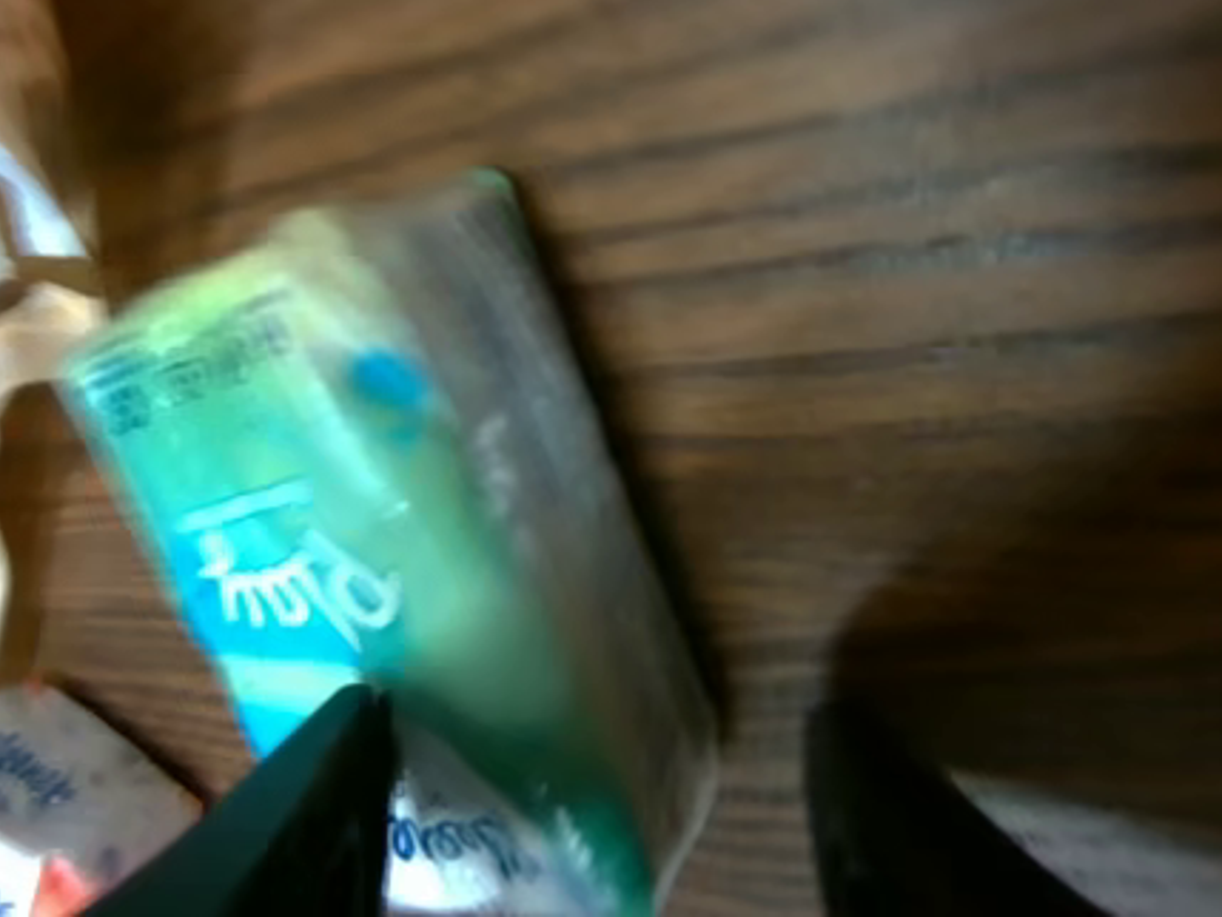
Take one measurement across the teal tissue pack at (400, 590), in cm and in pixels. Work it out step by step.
True size ≈ 5.0 cm
Edge pixels: (213, 662), (625, 504)
Size in the image = √((625 − 213)² + (662 − 504)²) = 441 px
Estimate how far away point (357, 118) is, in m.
0.105
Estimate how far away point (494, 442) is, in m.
0.084
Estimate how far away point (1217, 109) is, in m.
0.068
